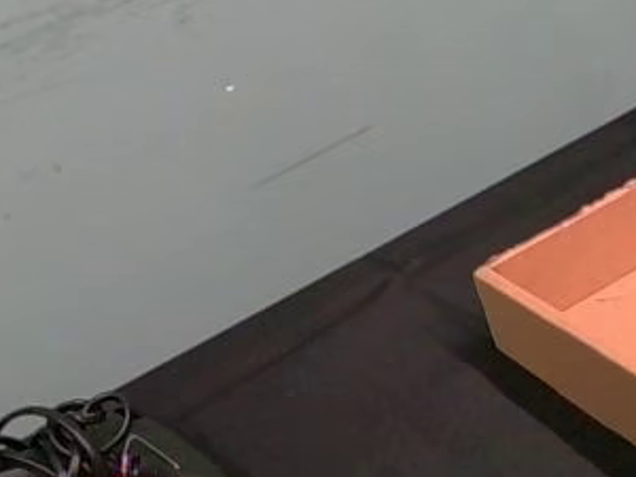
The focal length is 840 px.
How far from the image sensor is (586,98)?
83.4cm

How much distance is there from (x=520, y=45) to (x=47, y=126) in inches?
17.00

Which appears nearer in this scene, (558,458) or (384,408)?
(558,458)

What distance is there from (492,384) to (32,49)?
0.44 meters

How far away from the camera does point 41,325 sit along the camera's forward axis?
0.68 meters

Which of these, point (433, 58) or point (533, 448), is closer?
point (533, 448)

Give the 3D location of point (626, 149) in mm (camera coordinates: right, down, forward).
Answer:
(167, -49, 476)

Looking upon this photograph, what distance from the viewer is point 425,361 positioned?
374 mm

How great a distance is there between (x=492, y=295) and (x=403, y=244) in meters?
0.12

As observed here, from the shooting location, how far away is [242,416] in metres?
0.38

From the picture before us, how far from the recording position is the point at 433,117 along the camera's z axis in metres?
0.77

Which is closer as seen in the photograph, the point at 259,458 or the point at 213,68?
the point at 259,458

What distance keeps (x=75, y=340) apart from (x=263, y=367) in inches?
13.68

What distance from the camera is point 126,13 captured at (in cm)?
63.0

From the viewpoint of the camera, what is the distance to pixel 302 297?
0.45 metres

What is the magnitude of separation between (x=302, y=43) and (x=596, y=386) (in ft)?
1.52

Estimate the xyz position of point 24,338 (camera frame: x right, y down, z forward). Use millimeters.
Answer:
(-246, 84, 680)

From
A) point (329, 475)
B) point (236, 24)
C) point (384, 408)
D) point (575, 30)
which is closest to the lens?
point (329, 475)

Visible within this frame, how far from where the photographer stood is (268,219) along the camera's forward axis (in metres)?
0.74

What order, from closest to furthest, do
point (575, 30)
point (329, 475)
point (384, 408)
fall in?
1. point (329, 475)
2. point (384, 408)
3. point (575, 30)

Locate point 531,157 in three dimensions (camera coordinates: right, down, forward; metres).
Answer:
(0.203, -0.078, 0.831)

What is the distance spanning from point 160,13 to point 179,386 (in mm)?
344

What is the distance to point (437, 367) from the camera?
367mm
